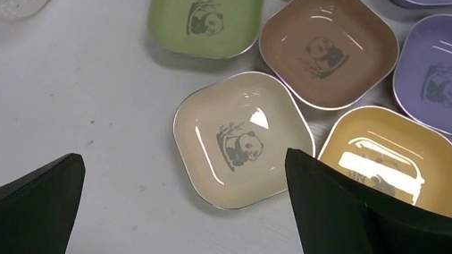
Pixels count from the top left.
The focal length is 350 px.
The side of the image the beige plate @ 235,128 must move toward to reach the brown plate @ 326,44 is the right.
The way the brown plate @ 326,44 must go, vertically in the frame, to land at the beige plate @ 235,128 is down.
